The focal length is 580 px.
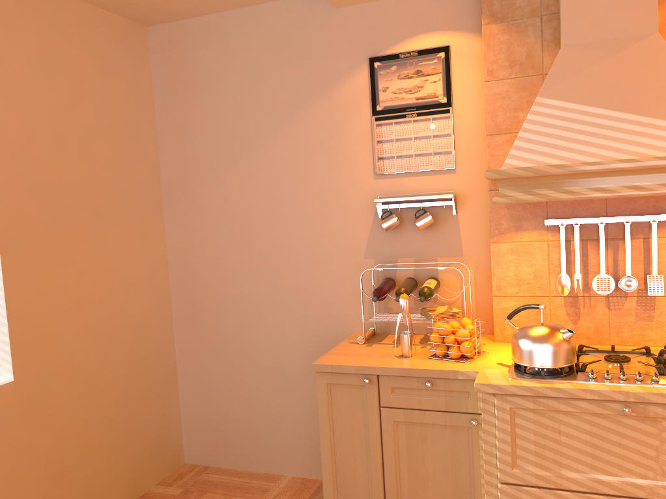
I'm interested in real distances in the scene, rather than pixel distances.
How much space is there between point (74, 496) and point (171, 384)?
2.83 ft

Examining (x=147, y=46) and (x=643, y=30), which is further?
(x=147, y=46)

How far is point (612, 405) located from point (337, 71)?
2.05 meters

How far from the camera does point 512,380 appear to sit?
2181 mm

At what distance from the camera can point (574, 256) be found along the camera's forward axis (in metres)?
2.59

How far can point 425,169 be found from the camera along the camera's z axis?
294 cm

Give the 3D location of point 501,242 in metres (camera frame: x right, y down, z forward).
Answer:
(0.79, -0.03, 2.70)

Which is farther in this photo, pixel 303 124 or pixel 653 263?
pixel 303 124

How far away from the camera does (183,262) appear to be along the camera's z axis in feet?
11.5

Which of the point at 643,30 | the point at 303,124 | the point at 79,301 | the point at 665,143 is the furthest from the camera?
the point at 303,124

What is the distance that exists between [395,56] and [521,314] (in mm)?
1425

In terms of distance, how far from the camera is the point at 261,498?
3.16 m

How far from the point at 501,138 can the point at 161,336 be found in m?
2.24

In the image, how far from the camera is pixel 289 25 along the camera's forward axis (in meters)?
3.12

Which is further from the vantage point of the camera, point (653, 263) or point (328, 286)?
point (328, 286)

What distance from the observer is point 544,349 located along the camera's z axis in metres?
2.16

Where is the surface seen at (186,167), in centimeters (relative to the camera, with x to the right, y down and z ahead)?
(-87, -49, 344)

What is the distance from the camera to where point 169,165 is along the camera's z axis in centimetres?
348

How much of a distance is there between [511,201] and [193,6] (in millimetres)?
2078

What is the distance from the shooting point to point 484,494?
2.38m

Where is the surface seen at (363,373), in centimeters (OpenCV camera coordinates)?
(13, 54, 250)

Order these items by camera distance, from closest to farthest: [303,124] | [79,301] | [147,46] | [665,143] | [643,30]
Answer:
[665,143] < [643,30] < [79,301] < [303,124] < [147,46]

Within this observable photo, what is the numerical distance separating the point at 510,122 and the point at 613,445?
1.41m
